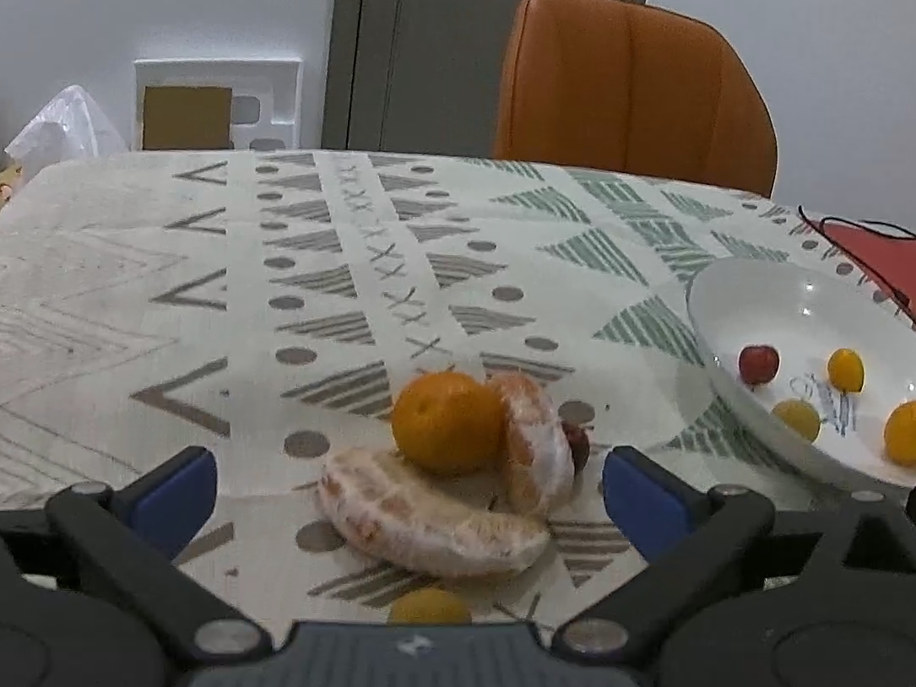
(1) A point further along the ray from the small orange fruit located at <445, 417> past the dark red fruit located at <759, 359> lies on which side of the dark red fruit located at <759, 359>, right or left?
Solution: right
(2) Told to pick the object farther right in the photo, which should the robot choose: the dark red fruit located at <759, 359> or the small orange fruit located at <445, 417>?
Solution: the dark red fruit
